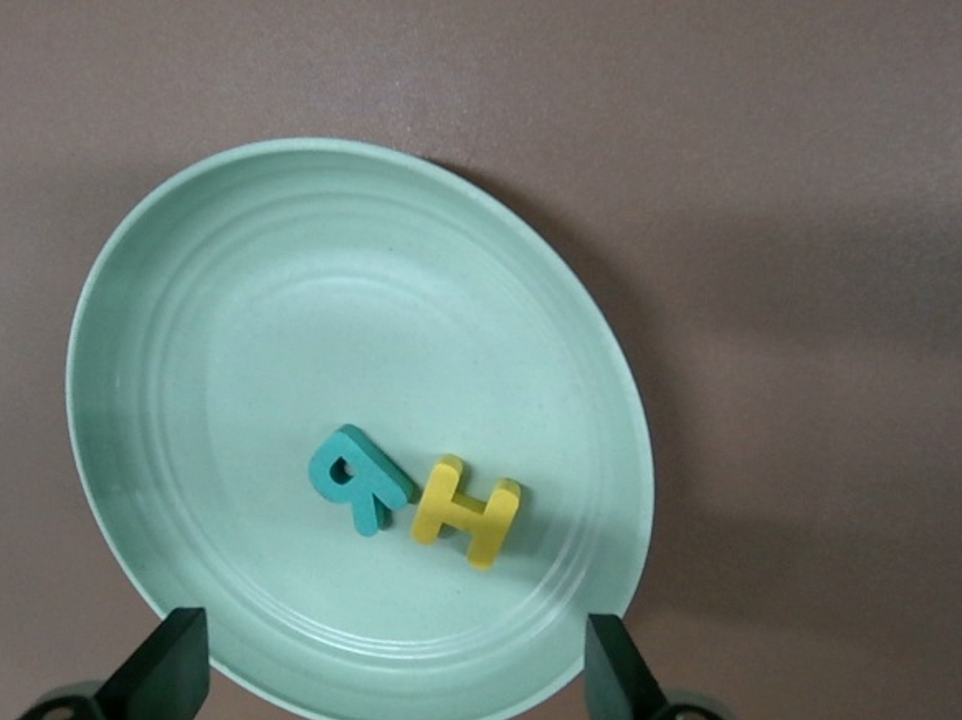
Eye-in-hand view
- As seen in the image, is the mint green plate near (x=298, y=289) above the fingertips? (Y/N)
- Y.
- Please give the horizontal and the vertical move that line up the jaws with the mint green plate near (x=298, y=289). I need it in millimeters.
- 36mm left and 95mm up to line up with the mint green plate.
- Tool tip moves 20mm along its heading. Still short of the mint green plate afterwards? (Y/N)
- Y
